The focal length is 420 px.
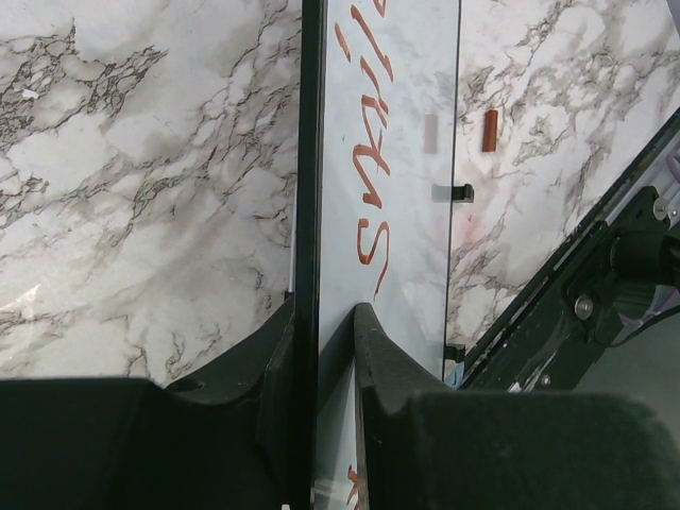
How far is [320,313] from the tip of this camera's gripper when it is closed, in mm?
37

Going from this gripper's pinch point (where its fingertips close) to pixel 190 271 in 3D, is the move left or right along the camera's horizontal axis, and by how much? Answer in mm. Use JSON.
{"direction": "left", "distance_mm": 109}

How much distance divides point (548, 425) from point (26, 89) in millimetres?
344

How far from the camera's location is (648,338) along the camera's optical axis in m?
0.54

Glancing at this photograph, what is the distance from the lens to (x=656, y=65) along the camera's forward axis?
520 mm

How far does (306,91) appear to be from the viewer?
0.353 ft

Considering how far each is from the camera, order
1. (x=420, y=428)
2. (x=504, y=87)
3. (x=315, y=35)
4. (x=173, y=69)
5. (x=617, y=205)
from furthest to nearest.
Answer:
(x=617, y=205)
(x=504, y=87)
(x=173, y=69)
(x=315, y=35)
(x=420, y=428)

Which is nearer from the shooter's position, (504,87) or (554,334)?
(504,87)

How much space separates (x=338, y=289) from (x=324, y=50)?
0.07 m

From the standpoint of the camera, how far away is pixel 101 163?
0.28 m

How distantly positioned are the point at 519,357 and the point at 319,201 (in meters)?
0.42

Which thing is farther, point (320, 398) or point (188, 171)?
point (188, 171)

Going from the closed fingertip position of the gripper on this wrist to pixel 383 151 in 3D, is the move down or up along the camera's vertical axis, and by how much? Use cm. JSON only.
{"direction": "up", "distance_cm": 6.3}

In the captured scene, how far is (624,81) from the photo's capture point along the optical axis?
498mm

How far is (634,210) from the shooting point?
51.2cm

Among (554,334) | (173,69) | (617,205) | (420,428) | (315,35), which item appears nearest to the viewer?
(420,428)

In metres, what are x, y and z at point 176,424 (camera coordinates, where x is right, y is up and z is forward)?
(-0.015, -0.015, 0.038)

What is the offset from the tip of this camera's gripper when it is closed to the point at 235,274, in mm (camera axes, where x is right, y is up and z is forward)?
(-78, 7, 178)

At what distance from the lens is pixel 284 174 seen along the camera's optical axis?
337mm

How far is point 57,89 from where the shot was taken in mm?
272

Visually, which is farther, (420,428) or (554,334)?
(554,334)

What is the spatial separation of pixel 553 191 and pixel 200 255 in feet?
1.25

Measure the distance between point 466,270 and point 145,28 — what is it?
342 mm

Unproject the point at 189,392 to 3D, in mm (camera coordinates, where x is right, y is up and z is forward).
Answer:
(-25, -22, 68)

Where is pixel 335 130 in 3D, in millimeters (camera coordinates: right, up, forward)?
(-2, 37, 119)

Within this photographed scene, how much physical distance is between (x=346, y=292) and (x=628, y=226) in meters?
0.52

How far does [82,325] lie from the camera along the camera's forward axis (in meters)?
0.29
